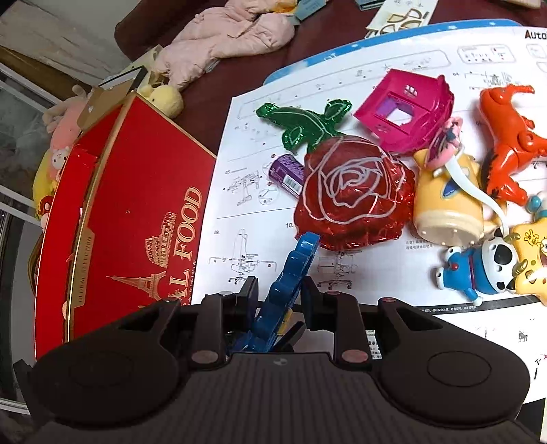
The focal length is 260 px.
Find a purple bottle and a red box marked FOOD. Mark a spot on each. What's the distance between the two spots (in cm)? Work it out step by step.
Purple bottle: at (287, 174), depth ≈ 30.7 cm
Red box marked FOOD: at (136, 218), depth ≈ 29.9 cm
Offset across the image ≈ 20.4 cm
Depth offset = 30.7 − 29.9 = 0.8 cm
Total distance = √(offset across the image² + depth offset²) = √(20.4² + 0.8²) = 20.4 cm
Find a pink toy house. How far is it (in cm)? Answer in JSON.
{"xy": [407, 109], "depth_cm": 28.3}
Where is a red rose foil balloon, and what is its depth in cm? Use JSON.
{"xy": [352, 198], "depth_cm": 22.0}
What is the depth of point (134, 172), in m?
0.295
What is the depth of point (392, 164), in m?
0.230
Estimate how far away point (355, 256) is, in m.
0.271
